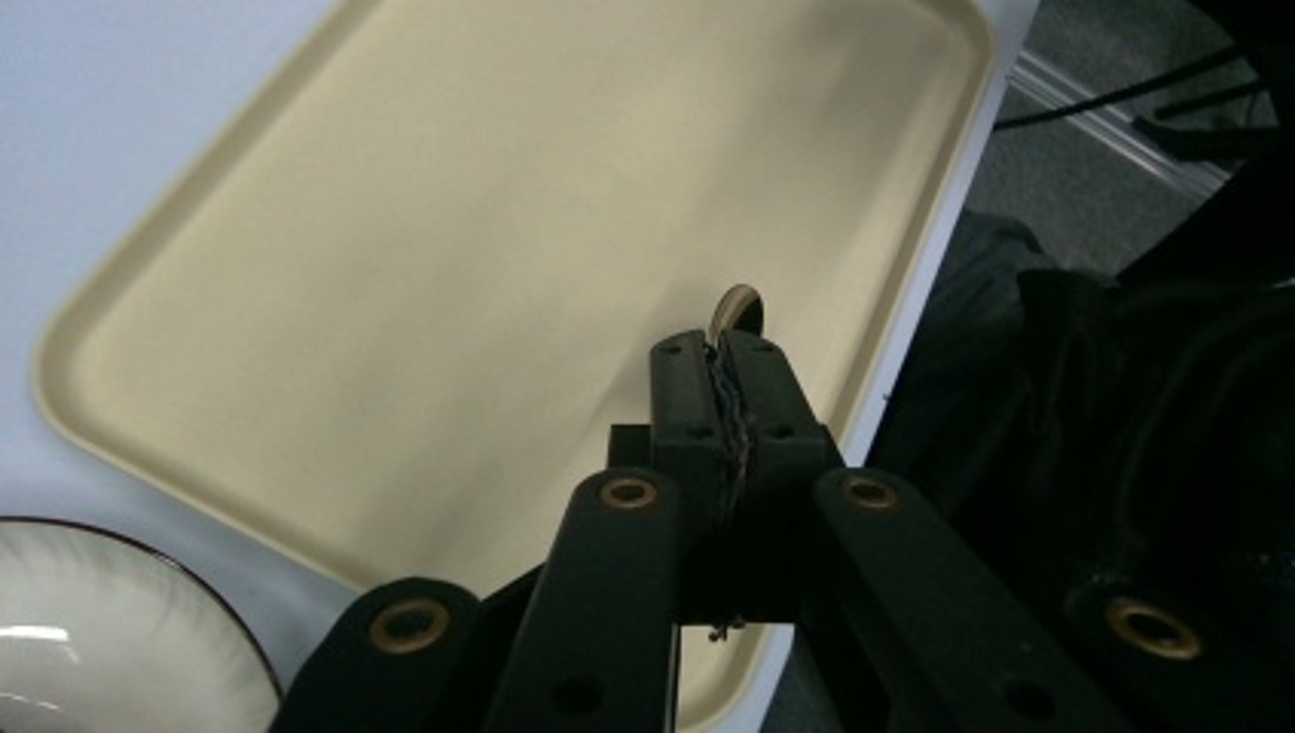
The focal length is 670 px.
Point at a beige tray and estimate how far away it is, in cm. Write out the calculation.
Pixel: (484, 206)
Edge pixels: (80, 296), (896, 296)
Size in pixels = 896 - 80 = 816 px
True size ≈ 31.1 cm
Distance from the camera = focal length × true size / size in pixels = 670 × 31.1 / 816 = 25.5 cm
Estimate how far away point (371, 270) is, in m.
0.26
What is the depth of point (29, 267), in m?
0.24
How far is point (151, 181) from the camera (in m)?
0.25
